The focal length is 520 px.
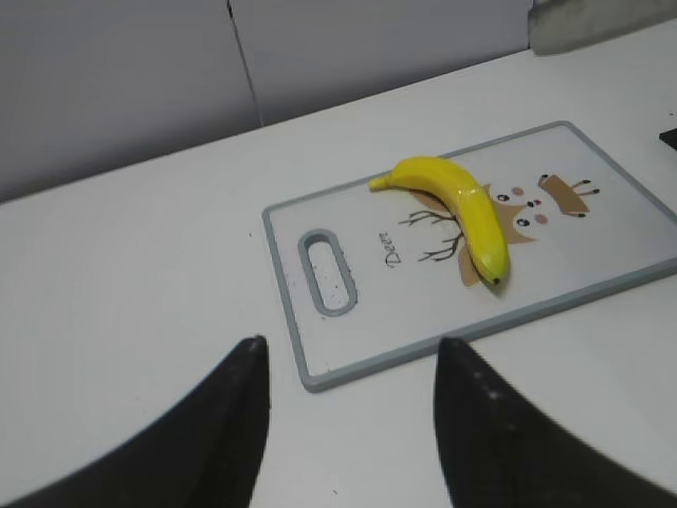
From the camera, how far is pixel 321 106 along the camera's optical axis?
73.1 cm

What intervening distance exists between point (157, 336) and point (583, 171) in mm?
451

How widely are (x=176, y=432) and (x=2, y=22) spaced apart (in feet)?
2.111

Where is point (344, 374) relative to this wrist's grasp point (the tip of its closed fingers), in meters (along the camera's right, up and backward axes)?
(0.000, -0.077, -0.299)

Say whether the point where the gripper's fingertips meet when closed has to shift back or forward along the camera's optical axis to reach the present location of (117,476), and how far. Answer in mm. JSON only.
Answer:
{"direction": "back", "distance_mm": 53}

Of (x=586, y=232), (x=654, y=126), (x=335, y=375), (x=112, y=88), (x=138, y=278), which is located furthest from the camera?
(x=112, y=88)

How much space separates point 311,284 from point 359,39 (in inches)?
14.21

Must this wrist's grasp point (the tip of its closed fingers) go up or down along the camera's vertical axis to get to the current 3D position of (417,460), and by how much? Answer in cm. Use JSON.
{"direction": "down", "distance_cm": 12.5}

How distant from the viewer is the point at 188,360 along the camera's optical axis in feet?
1.500

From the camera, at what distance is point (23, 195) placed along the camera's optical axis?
2.300 feet

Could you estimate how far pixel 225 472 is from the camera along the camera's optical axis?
0.304 ft

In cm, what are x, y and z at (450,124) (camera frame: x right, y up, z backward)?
(13.2, 14.0, -63.8)

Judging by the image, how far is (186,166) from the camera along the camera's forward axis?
2.162 ft

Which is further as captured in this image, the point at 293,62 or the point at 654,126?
the point at 293,62

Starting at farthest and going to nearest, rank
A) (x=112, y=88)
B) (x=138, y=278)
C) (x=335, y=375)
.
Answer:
(x=112, y=88)
(x=138, y=278)
(x=335, y=375)

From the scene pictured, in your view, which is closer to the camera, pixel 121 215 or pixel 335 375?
pixel 335 375

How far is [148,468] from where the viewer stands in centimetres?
6.9

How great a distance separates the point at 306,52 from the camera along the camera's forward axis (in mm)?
673

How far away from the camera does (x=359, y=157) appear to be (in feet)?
2.032

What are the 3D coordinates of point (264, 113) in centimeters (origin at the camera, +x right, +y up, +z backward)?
(-10.6, 17.1, -71.7)

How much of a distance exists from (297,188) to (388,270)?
16.7cm

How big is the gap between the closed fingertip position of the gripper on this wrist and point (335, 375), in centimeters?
31.0

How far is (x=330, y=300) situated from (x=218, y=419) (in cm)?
39.0

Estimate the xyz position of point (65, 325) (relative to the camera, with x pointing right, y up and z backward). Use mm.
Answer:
(-268, -84, -506)

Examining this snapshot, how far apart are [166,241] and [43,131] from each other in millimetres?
240

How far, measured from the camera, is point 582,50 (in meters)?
0.711

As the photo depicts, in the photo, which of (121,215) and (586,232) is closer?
(586,232)
